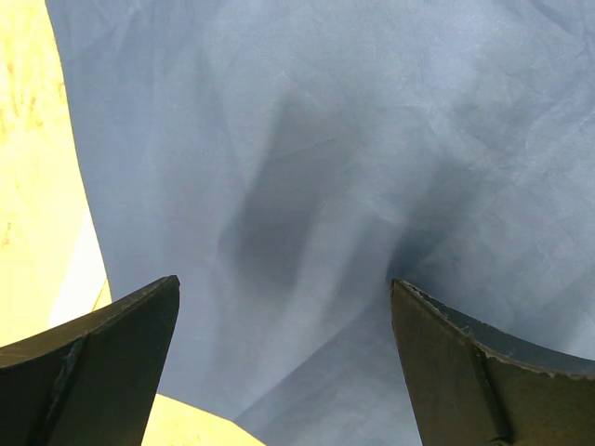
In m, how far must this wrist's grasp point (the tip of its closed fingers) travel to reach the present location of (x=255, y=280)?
0.033

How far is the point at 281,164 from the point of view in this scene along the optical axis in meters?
0.156

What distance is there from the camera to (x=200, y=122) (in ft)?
0.527

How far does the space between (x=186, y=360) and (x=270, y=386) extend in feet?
0.169

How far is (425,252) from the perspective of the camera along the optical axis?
0.493 feet

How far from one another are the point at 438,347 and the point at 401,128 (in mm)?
81

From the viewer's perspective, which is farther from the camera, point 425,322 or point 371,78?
point 371,78

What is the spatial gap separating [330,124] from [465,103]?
5.0cm

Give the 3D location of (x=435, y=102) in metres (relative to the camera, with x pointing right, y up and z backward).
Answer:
(0.048, 0.045, -0.132)

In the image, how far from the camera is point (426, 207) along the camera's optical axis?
0.145 m

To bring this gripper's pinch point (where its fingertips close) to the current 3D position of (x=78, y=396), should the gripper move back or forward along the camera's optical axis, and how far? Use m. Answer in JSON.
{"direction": "back", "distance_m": 0.068}

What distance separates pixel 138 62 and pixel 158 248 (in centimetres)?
8.9

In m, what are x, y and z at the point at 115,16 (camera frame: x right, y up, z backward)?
(-0.083, 0.093, -0.158)

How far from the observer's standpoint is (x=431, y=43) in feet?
0.416

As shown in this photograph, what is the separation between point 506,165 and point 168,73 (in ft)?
0.471

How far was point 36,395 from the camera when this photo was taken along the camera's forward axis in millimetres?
68

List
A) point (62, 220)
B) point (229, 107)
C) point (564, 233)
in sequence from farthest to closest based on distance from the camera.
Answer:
point (62, 220), point (229, 107), point (564, 233)

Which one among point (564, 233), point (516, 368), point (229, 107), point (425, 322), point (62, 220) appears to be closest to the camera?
point (516, 368)

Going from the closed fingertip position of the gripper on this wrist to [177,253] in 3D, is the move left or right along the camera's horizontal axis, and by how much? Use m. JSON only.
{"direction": "left", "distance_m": 0.057}

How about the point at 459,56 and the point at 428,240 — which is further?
the point at 428,240

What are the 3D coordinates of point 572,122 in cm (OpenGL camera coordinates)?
(9.2, 3.5, -12.2)

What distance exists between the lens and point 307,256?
0.166m

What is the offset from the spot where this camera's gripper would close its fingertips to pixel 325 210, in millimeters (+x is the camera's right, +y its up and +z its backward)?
(18, 31, -8)

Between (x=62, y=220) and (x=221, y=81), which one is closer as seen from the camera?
(x=221, y=81)

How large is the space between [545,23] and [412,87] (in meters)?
0.044

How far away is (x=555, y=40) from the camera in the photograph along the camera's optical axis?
11.7 cm

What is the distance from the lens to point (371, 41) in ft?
0.433
